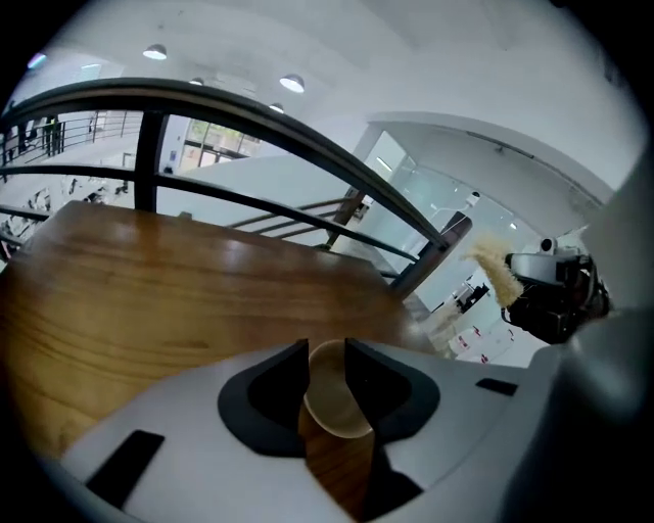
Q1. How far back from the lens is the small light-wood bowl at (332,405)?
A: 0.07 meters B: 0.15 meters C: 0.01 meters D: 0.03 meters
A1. B

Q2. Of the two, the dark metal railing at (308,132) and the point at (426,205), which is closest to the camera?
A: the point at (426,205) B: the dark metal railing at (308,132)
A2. B

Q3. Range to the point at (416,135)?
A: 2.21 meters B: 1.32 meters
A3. A

